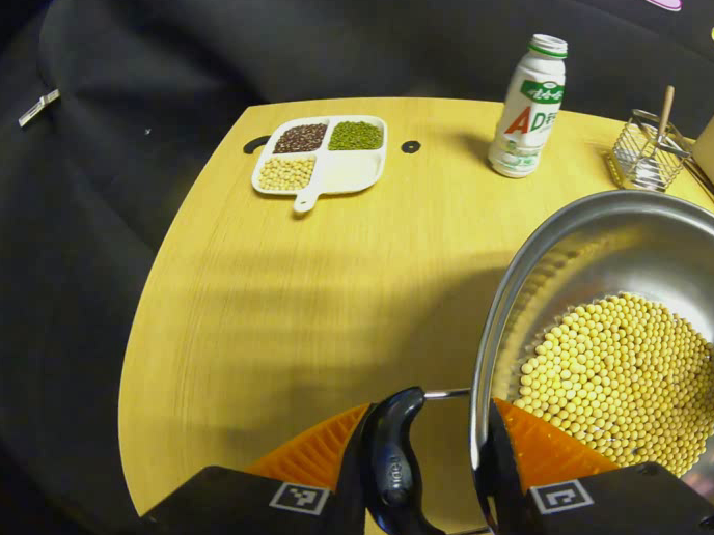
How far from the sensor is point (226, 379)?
256 mm

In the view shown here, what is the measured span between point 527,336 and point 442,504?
0.526ft

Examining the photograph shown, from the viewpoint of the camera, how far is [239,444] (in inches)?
8.77

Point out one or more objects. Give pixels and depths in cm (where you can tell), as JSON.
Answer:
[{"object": "pot", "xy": [644, 270], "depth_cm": 17.4}, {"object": "wire holder", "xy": [642, 155]}, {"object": "table", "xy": [303, 290], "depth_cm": 29.8}, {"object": "soybeans", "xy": [622, 378], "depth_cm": 15.2}, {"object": "divided dish", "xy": [320, 151], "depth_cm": 37.9}, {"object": "bottle", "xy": [527, 106], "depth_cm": 26.7}]

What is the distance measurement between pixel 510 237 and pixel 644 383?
21.0 centimetres

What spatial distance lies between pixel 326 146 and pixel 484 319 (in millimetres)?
294

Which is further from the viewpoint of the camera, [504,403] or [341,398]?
[341,398]

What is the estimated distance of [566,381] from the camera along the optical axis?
160 mm

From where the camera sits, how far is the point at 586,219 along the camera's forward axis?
147 mm

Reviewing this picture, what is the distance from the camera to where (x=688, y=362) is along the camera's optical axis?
0.144 m

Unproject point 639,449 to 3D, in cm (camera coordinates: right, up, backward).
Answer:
(16.5, -13.6, -11.9)

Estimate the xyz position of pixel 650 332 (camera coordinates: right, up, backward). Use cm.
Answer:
(20.4, -5.7, -16.4)

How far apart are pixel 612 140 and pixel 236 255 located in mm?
599

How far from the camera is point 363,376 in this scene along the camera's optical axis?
0.815 ft

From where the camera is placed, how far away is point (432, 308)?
0.906 ft

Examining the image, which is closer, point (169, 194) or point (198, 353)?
point (198, 353)

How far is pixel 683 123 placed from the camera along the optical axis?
390 millimetres

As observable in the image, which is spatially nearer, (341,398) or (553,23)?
(341,398)
